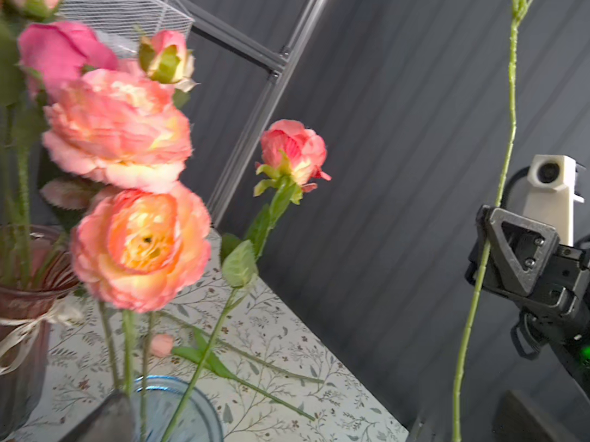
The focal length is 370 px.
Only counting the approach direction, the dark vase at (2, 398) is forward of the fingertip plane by 190 millimetres.
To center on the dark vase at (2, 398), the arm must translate left.
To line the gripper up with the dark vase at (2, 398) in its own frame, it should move 312 millimetres left and 243 millimetres down.
